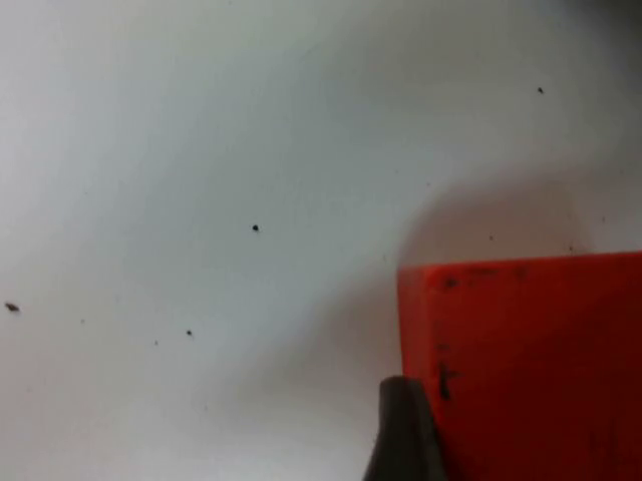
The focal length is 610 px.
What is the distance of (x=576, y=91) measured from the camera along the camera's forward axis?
150mm

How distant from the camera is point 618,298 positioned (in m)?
0.100

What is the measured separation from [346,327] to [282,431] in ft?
0.097

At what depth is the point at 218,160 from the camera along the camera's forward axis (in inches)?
5.97

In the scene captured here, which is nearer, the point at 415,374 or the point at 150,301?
the point at 415,374

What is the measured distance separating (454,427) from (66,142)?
0.115 m

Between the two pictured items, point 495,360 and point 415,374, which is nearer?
point 495,360

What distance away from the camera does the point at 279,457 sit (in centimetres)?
14.7

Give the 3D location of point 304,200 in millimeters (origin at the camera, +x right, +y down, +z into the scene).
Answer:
(-4, -14, 150)

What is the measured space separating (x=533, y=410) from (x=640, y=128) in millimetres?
87

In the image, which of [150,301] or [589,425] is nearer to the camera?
[589,425]

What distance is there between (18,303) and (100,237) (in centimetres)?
2.5

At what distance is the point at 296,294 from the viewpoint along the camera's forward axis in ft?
0.490

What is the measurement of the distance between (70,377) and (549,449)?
11.0 cm

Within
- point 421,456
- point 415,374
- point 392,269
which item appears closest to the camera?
point 421,456

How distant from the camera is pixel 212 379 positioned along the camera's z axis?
0.488 feet

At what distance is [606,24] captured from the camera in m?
0.151

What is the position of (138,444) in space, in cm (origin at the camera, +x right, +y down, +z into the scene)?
(-4.4, 4.5, 14.8)

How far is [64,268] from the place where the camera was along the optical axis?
15.1cm

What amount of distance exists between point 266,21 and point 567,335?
0.341 feet

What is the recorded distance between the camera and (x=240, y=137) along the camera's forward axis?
152 millimetres

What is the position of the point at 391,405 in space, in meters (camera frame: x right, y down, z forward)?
(0.012, 0.025, 0.102)

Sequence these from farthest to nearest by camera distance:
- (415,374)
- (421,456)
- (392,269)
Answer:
(392,269) → (415,374) → (421,456)
